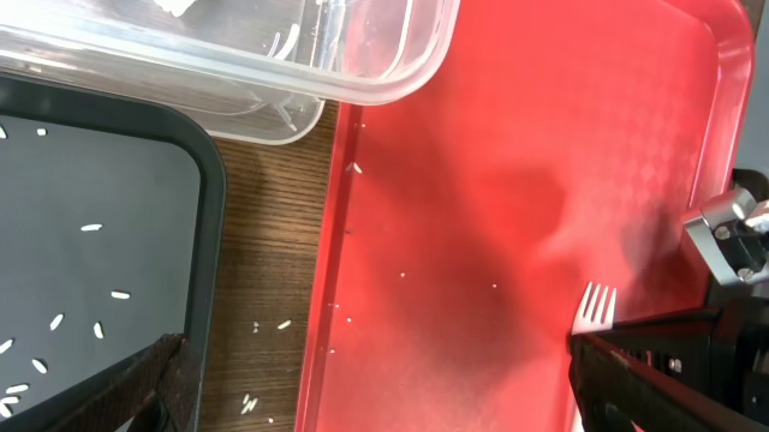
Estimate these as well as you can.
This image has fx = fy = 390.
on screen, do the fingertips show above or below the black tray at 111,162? below
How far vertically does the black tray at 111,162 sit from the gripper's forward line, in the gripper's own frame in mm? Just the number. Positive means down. -24
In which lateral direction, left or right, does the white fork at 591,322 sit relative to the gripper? right
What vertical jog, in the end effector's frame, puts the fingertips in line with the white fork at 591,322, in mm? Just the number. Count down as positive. +107
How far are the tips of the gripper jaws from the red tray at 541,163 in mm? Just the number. 180
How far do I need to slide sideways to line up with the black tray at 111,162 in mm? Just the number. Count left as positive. +107
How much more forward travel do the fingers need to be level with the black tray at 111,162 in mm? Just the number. 75
